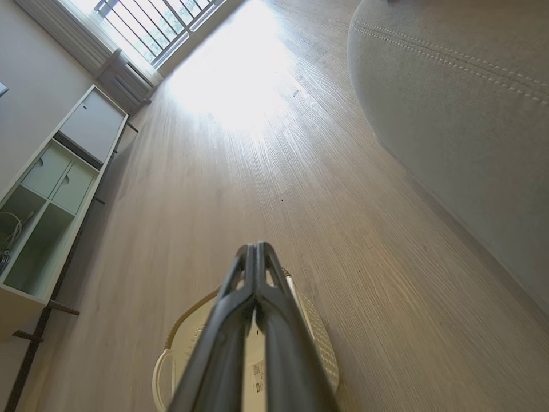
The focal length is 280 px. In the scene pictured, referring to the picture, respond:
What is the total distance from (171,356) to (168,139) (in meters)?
1.610

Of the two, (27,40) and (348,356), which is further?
(27,40)

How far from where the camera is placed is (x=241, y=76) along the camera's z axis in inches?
65.16

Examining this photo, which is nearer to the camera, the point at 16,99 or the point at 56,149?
the point at 56,149

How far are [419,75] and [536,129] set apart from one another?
123 millimetres

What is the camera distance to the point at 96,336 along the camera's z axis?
100.9 centimetres

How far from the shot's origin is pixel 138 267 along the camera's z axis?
3.662 feet

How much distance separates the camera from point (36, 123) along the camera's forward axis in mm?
2017

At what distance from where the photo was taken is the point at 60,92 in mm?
2443

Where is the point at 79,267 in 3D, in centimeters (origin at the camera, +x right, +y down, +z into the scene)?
(-111.7, 35.5, 153.6)

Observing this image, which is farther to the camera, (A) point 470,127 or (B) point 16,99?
(B) point 16,99

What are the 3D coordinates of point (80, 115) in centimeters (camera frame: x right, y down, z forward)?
(-138.2, -64.7, 189.9)

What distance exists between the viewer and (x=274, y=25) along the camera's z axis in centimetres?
183.9

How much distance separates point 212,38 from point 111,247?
2529mm

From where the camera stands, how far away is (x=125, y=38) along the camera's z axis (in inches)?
125.88

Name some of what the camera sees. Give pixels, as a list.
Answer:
- window (147,26)

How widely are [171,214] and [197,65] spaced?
2.026 meters

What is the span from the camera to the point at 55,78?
248.5cm
